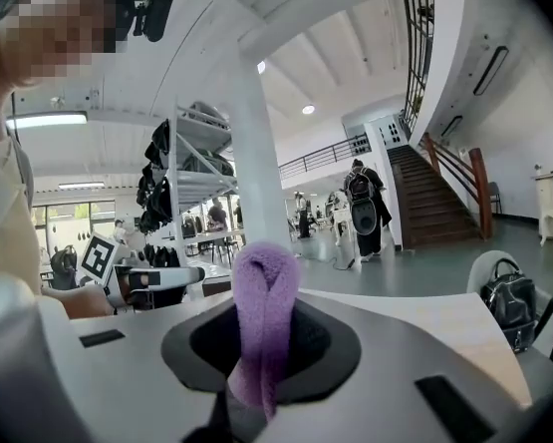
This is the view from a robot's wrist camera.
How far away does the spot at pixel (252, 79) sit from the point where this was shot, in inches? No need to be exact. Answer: 40
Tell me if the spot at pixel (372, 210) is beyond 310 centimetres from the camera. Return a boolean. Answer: False
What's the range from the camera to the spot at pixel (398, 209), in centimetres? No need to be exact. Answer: 196
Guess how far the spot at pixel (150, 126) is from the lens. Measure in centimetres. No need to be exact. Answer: 155
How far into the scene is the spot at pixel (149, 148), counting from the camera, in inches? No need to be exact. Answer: 33
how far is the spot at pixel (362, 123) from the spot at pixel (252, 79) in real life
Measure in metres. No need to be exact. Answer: 5.41
